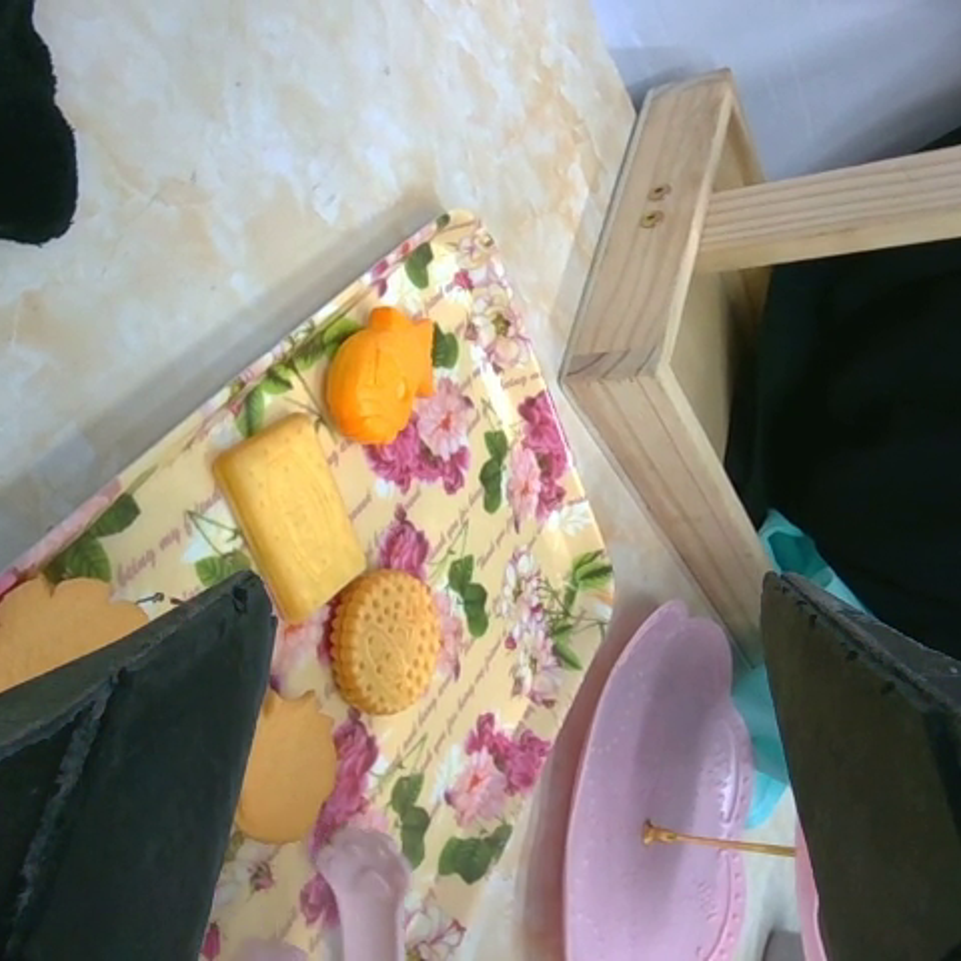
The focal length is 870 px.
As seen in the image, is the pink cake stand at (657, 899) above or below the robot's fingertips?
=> below
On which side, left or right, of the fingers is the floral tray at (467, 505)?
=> left
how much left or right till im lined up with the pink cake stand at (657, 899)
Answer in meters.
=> right: 0.08 m
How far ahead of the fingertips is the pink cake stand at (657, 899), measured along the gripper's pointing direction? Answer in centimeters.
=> 5 cm
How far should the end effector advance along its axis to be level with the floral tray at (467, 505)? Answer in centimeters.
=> 14 cm
